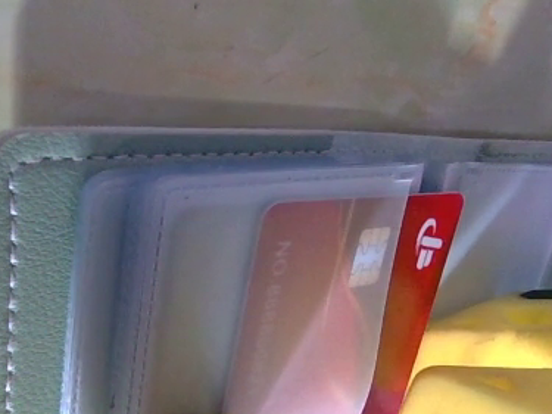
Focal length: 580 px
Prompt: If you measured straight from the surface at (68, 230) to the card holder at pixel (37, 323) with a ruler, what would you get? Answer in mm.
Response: 13

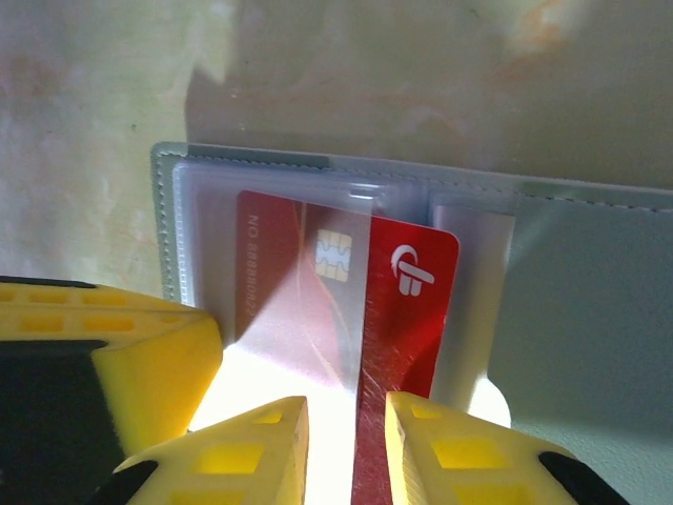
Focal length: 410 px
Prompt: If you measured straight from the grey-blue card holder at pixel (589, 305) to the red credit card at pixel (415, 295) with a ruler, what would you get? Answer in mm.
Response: 32

